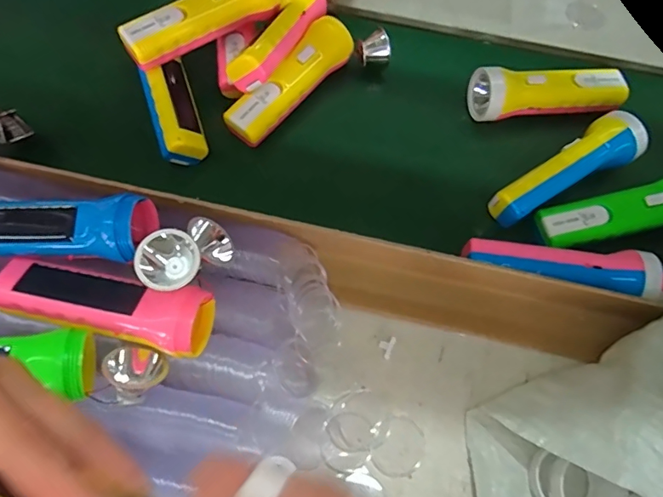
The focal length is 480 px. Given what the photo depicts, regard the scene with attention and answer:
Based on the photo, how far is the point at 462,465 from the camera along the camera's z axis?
381 millimetres

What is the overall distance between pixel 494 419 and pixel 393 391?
81 mm

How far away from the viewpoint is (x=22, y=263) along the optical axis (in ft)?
1.184

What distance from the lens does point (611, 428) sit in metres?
0.331

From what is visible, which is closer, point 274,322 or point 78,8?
point 274,322

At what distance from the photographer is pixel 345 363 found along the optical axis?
0.401 meters

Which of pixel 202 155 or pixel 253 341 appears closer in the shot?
pixel 253 341

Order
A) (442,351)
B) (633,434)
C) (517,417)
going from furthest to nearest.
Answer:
(442,351)
(517,417)
(633,434)

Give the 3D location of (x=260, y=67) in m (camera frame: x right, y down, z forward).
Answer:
(-0.067, -0.169, 0.445)

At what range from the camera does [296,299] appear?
0.395m

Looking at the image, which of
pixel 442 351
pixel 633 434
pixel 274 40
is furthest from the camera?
pixel 274 40

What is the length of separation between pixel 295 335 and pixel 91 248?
170 mm

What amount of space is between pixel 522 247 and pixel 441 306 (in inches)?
3.52

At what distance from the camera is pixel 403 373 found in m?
0.403

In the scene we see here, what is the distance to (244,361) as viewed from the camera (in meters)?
0.382

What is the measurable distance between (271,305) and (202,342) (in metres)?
0.064

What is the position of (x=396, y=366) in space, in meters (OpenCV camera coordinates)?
(0.055, 0.100, 0.404)

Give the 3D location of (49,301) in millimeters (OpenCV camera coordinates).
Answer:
(-204, 39, 344)

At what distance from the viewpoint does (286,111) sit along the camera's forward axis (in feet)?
1.613

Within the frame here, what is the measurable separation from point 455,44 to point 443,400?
411 millimetres

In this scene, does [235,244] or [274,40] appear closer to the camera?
[235,244]

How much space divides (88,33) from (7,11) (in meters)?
0.092

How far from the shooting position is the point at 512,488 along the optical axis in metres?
0.378
